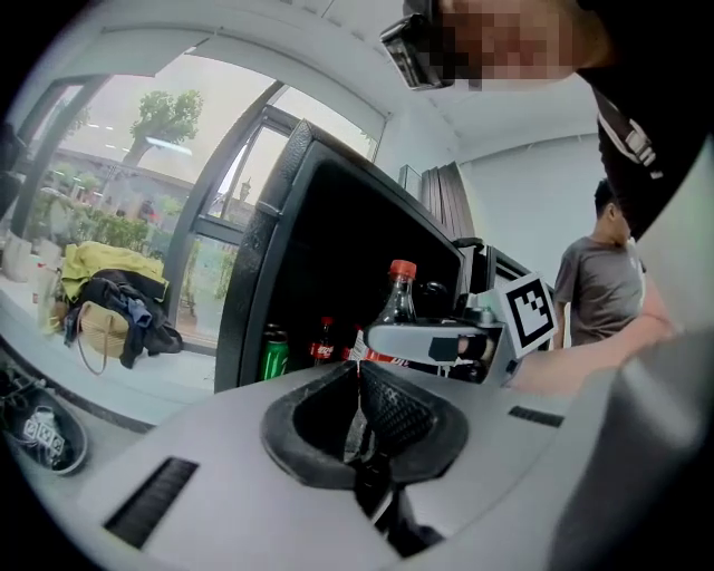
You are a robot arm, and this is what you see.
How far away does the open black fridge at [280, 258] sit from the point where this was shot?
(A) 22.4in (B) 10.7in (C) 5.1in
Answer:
(C)
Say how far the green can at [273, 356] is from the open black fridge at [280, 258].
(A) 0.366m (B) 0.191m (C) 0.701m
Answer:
(B)
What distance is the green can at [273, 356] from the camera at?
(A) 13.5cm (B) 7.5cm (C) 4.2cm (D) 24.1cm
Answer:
(D)
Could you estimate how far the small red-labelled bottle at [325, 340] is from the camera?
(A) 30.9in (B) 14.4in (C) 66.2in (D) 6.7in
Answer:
(B)
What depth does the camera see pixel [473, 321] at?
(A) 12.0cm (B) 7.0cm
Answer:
(A)
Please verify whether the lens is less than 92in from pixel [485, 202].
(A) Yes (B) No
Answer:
(A)
